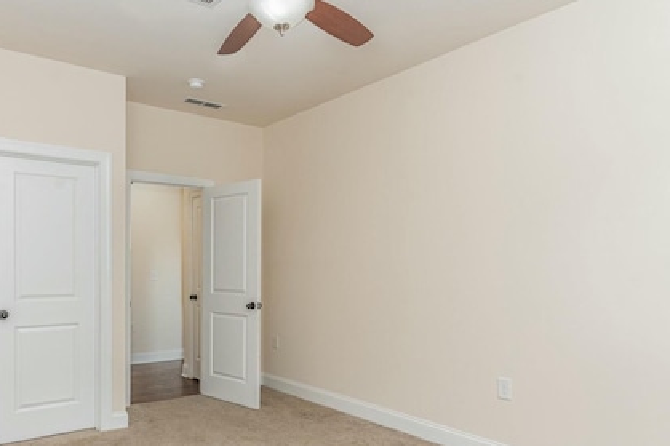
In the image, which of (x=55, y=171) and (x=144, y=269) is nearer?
(x=55, y=171)

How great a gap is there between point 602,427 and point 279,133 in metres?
3.79

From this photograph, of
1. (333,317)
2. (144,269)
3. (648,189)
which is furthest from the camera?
(144,269)

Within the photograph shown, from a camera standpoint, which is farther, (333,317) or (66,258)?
(333,317)

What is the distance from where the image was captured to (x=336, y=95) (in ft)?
14.9

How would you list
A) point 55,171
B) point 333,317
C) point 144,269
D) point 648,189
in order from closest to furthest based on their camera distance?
point 648,189, point 55,171, point 333,317, point 144,269

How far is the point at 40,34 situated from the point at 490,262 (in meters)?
3.27

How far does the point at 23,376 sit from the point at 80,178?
1520mm

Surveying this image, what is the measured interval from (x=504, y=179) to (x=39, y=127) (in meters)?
3.22

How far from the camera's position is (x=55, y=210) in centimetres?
349

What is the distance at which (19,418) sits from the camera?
3.18m

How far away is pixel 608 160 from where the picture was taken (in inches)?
115

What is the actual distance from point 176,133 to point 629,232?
3.79m

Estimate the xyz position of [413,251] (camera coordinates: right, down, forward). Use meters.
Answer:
(0.57, 0.23, 3.85)

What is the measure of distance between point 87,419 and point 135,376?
193cm

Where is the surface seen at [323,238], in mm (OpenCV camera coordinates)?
(-122, 158, 4642)

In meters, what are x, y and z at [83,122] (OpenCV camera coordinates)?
(-1.91, -0.76, 3.63)

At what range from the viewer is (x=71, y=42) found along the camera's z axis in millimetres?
3232

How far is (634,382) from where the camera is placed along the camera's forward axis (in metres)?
2.73

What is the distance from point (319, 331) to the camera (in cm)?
458

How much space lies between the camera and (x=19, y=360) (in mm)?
3239

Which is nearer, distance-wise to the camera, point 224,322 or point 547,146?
point 547,146

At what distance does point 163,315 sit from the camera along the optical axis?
21.0ft
